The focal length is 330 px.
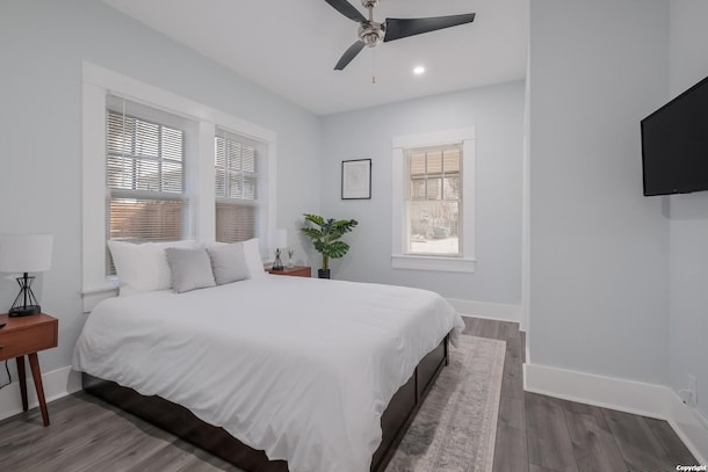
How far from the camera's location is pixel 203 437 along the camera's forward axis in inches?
69.7

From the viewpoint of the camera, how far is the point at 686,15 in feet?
6.00

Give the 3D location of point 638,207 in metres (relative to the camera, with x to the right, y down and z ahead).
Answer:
(1.86, -0.19, 2.12)

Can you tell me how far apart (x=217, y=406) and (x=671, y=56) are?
3304 millimetres

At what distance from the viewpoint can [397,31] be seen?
249cm

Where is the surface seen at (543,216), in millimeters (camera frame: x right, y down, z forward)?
(1393, -146, 2389)

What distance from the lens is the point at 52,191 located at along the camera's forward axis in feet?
7.63

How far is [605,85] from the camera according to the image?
7.17 ft

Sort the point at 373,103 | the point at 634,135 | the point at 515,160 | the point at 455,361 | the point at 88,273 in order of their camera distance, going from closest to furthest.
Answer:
1. the point at 634,135
2. the point at 88,273
3. the point at 455,361
4. the point at 515,160
5. the point at 373,103

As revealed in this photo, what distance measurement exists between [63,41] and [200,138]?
48.1 inches

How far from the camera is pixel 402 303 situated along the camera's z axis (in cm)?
237

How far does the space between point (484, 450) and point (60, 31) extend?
3911mm

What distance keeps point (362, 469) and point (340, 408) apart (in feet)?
0.76

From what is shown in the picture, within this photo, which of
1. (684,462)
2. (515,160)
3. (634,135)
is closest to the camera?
(684,462)

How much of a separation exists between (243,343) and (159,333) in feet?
2.15

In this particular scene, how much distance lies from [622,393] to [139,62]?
4.52m

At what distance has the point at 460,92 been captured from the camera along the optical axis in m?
4.32

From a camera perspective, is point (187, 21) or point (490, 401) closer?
point (490, 401)

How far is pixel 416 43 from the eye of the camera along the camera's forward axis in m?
3.16

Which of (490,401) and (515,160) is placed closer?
(490,401)

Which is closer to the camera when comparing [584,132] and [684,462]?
[684,462]

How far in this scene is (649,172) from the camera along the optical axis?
1.93 m

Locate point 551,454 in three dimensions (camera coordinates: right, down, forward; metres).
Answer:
(1.05, 1.16, 1.75)
